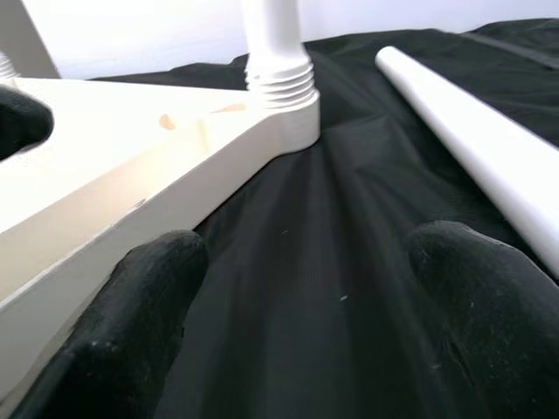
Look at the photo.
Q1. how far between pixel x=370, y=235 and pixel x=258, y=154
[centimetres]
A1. 11.2 centimetres.

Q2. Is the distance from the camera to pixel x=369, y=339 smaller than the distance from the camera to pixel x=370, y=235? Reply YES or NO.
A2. YES.

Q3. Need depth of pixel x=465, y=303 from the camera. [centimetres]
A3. 7.5 centimetres.

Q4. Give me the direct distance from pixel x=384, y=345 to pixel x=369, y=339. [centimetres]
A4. 0.6 centimetres.

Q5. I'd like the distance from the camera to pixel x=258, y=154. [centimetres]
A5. 26.4 centimetres.

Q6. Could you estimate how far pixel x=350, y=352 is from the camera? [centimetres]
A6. 13.9 centimetres.

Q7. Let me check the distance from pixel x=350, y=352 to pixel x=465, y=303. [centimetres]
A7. 7.5 centimetres.

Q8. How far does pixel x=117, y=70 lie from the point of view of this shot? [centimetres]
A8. 51.1 centimetres.

